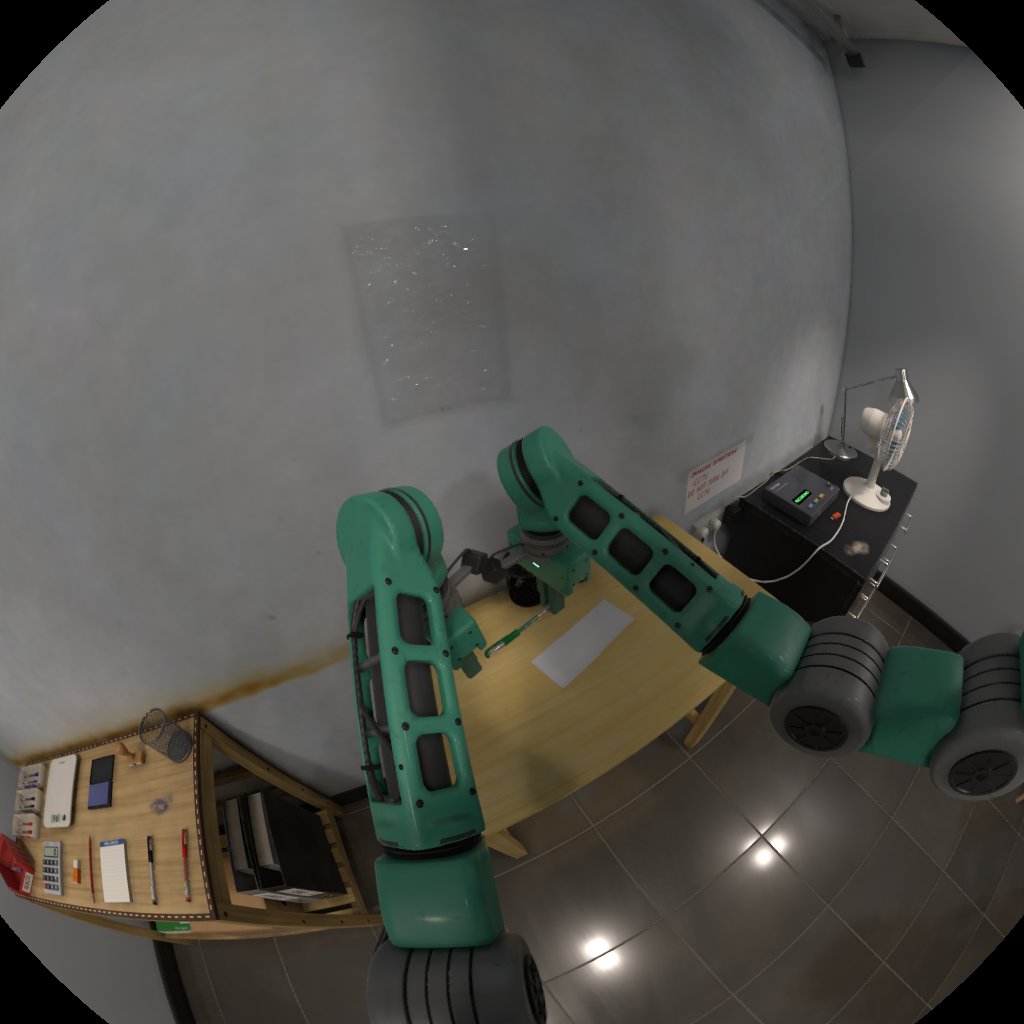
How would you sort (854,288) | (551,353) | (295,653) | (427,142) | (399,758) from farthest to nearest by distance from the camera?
(854,288), (295,653), (551,353), (427,142), (399,758)

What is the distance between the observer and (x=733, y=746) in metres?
1.053

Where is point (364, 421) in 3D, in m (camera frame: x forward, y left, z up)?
(0.541, 0.217, 0.133)

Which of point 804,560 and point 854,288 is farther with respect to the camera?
point 854,288

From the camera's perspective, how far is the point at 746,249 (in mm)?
705

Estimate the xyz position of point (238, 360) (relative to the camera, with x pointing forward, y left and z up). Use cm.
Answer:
(40.8, 36.4, 20.2)

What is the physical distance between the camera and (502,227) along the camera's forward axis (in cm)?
48.2

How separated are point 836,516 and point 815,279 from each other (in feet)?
2.678

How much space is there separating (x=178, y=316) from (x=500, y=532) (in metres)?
0.667

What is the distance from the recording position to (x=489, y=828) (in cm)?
44.2

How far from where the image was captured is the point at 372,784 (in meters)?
0.219

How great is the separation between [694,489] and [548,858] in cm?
120.9

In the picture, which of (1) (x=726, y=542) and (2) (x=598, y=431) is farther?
(1) (x=726, y=542)

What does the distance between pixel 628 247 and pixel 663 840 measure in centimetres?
154.7

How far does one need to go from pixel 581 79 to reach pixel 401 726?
2.976 ft

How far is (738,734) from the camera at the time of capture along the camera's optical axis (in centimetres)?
108.4

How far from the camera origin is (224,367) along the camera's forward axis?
1.318 ft

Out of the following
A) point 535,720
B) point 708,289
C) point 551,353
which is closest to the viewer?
point 535,720

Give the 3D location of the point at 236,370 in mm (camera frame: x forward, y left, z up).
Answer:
(413, 369, 190)

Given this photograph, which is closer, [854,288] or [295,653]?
[295,653]

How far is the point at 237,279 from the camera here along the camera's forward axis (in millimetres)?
355

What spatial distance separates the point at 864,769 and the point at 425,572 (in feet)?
5.530

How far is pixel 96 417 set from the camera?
0.317 meters
